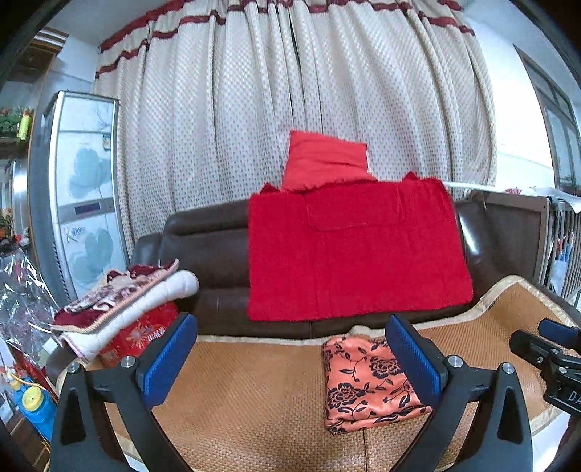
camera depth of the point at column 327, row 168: 36.2 in
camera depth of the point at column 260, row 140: 41.2 in
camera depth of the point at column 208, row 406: 16.7 in
